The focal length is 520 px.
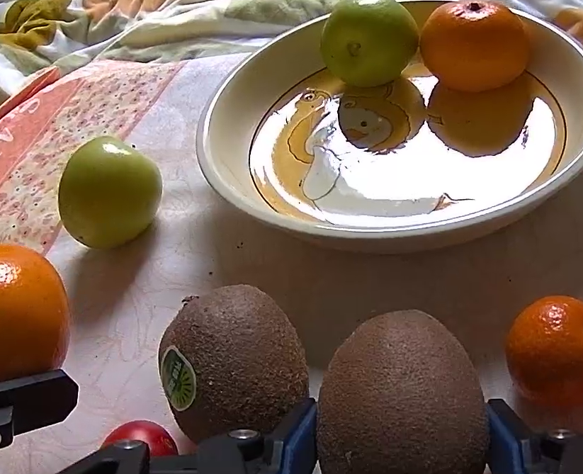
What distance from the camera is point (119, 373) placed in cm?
21.8

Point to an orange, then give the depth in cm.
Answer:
(475,44), 24.0 cm

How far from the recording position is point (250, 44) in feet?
2.679

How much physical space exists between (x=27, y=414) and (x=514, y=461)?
13.8cm

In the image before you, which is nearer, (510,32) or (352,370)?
(352,370)

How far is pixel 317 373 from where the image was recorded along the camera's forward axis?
0.192m

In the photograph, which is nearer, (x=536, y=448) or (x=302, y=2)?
(x=536, y=448)

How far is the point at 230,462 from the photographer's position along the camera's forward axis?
87 mm

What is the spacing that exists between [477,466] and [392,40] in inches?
8.66

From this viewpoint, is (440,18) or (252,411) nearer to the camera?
(252,411)

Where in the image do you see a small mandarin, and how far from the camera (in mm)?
(560, 349), 141 mm

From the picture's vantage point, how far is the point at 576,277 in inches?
7.31

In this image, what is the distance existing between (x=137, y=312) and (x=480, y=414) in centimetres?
17.2

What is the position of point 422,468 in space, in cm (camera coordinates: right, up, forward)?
(2.7, -5.0, 10.3)

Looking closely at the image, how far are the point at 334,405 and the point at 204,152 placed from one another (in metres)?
0.155

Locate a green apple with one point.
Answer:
(369, 40)

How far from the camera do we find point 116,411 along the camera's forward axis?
0.206 meters

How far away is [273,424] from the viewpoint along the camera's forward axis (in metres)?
0.155

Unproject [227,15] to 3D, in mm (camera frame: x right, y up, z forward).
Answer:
(-120, 375, 843)

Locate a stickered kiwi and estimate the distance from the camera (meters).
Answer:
(232, 370), 0.160 meters

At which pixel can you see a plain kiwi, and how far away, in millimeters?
[402,416], 108 millimeters

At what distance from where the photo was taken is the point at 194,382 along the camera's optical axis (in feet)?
0.526
